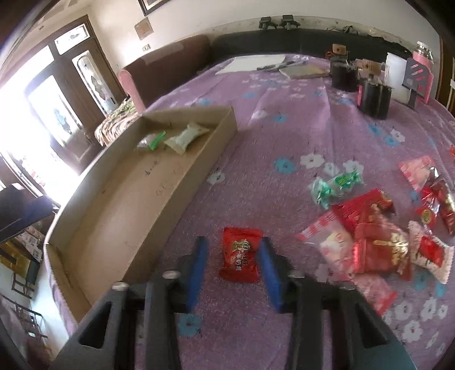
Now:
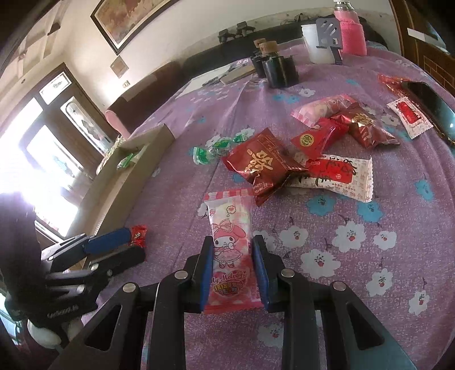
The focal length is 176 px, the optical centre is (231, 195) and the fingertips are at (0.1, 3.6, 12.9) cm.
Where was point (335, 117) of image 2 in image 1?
[434, 189]
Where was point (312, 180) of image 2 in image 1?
[424, 260]
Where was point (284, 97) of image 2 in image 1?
[380, 132]
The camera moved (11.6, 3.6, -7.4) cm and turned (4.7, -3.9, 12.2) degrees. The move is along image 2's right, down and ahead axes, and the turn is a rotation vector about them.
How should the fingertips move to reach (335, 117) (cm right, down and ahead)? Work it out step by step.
Same point in image 1: (434, 189)
Lens distortion: too large to triangulate
Depth by eye ≈ 15.4 cm
Right of the camera ≈ 11.3 cm
Down from the camera ≈ -8.6 cm
Offset = (right, down, depth) − fingertips = (11.3, -8.6, 15.4) − (0.1, 3.6, 12.9) = (11.2, -12.2, 2.5) cm
Is that point where the fingertips would close? no
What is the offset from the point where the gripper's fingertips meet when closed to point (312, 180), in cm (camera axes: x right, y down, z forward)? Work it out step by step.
Same point in image 1: (424, 260)
Lens distortion: too large to triangulate
Depth by eye ≈ 12.9 cm
Right of the camera ≈ 6.4 cm
Down from the camera ≈ -1.2 cm
Offset = (right, down, depth) − fingertips = (6.4, -1.2, 12.9) − (0.1, 3.6, 12.9) = (6.3, -4.8, 0.0) cm
Is that point where the fingertips would close? no
